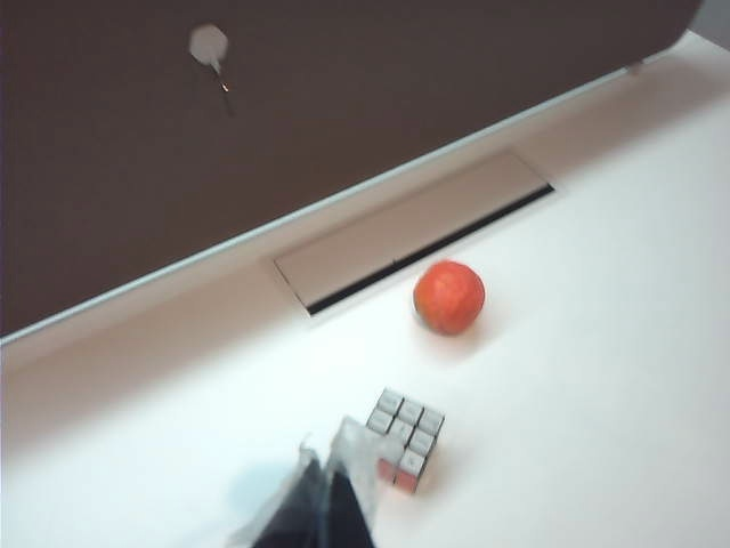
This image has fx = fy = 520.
If I drew a straight line from the cube located at x=405, y=438 to the point at x=534, y=452, how long would it be? No need to be exact. Tell me briefly.
Somewhere around 14 centimetres.

How far from the camera would you say the point at x=534, y=452 is? No need to be exact. Tell me briefly.
Looks like 48 centimetres.

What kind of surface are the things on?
They are on a smooth white tabletop.

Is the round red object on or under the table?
On

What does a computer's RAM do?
Temporarily holds data in use

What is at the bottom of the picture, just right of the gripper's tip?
It is a puzzle cube with a grid of whitish-grey squares on top.

